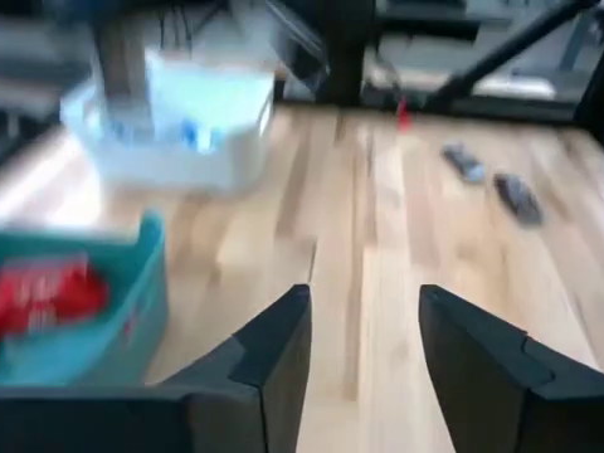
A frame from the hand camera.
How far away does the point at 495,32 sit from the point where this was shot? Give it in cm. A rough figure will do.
Approximately 80cm.

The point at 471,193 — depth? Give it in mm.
Approximately 446mm.

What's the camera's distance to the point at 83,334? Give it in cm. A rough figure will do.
Approximately 31cm.

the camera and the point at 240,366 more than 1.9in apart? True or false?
True.

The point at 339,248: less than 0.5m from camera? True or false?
True.

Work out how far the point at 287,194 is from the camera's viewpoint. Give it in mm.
Approximately 444mm.

